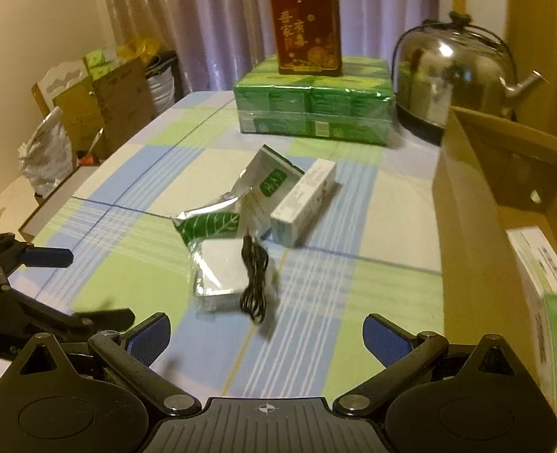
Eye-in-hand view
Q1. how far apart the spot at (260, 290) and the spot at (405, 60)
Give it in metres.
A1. roughly 0.484 metres

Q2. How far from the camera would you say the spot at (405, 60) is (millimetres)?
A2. roughly 455 millimetres

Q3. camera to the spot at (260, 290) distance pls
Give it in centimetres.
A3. roughly 25.2 centimetres

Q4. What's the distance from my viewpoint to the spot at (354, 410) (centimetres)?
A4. roughly 5.1 centimetres

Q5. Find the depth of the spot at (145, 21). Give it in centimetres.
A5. roughly 135.8 centimetres

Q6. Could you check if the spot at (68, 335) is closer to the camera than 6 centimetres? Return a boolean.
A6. false

